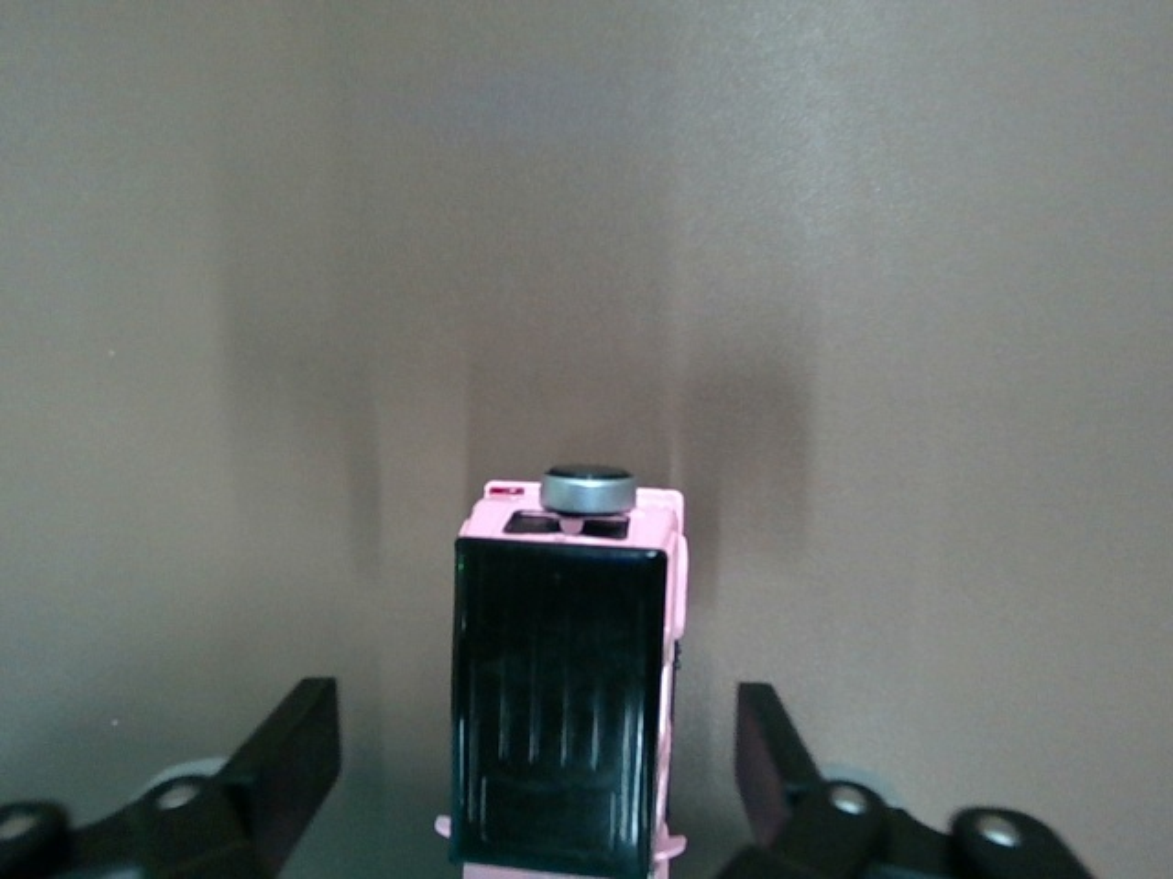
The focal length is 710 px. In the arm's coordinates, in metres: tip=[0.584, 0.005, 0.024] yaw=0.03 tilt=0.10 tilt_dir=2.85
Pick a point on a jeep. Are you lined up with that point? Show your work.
Jeep: at (539, 733)
Where the gripper would land: (544, 700)
Error right in the image ≈ 0.003 m
Error up in the image ≈ 0.007 m (measured in the arm's xy plane; from this camera angle, the point appears below the landing spot)
Image right, in the arm's axes = (cos(yaw), sin(yaw)) = (cos(0.03), sin(0.03)) = (1.000, 0.030)
Image up, in the arm's axes = (-sin(yaw), cos(yaw)) = (-0.030, 1.000)
Move = error right × image right + error up × image up = 0.003 × (1.000, 0.030) + 0.007 × (-0.030, 1.000) = (0.003, 0.007) m
Target = tip + move = (0.584, 0.005) + (0.003, 0.007) = (0.587, 0.012) m
Length of the move = √(0.003² + 0.007²) = 0.008 m
Lined up (within 0.02 m)? 0.008 < 0.02, so yes
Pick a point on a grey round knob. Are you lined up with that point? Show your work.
Grey round knob: at (589, 486)
Where the gripper would land: (544, 700)
Error right in the image ≈ 0.013 m
Error up in the image ≈ 0.053 m
Image right, in the arm's axes = (cos(yaw), sin(yaw)) = (cos(0.03), sin(0.03)) = (1.000, 0.030)
Image up, in the arm's axes = (-sin(yaw), cos(yaw)) = (-0.030, 1.000)
Move = error right × image right + error up × image up = 0.013 × (1.000, 0.030) + 0.053 × (-0.030, 1.000) = (0.011, 0.053) m
Target = tip + move = (0.584, 0.005) + (0.011, 0.053) = (0.595, 0.058) m
Length of the move = √(0.011² + 0.053²) = 0.054 m
Lined up (within 0.02 m)? 0.054 ≥ 0.02, so no
